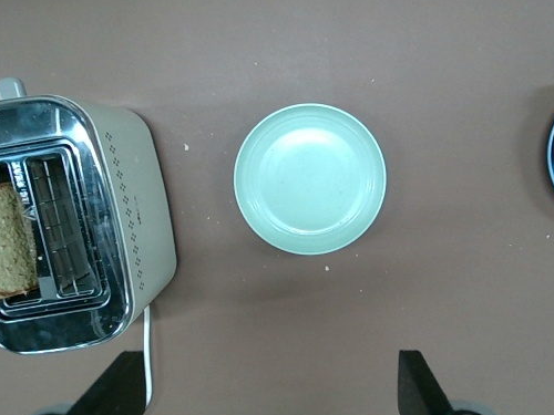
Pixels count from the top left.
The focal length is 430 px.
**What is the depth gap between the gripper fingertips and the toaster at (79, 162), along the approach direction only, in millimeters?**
Roughly 241 mm.

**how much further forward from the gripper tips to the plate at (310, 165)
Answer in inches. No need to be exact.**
17 in more.

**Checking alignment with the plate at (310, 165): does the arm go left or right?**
Right!

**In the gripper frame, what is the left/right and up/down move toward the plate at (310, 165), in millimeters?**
It's 24 mm to the right and 68 mm up in the gripper's frame.

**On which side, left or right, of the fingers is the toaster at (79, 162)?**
Left.

